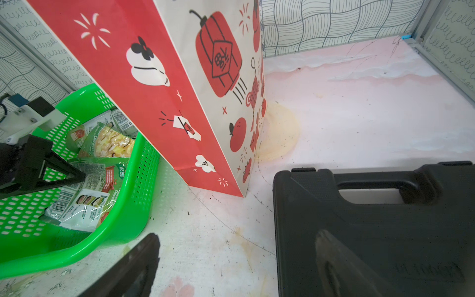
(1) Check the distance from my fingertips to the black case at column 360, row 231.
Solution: 14 centimeters
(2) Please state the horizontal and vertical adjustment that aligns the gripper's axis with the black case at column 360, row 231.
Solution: right by 12 centimeters, down by 5 centimeters
